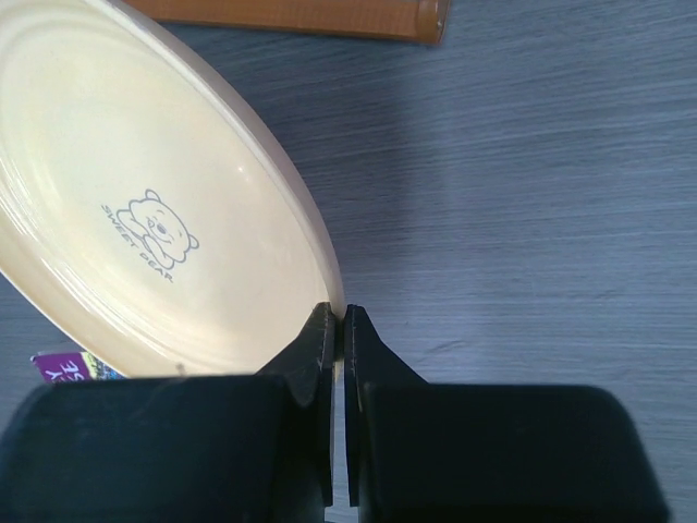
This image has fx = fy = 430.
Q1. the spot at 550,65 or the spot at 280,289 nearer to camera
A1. spot at 280,289

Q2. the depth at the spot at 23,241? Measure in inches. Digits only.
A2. 8.2

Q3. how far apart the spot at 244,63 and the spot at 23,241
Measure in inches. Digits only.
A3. 7.3

